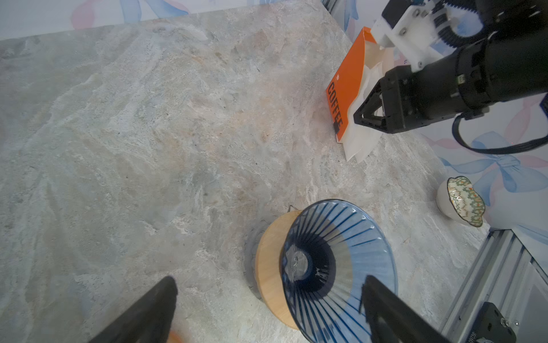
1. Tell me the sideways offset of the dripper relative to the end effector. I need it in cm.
Right: 6.8 cm.
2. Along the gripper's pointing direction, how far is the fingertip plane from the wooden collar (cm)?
About 6.3 cm.
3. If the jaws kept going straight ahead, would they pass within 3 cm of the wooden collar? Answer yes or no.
No.
